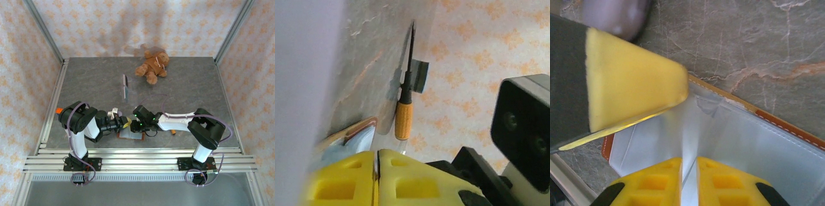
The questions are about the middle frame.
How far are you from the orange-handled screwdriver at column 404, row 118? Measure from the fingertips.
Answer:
0.237m
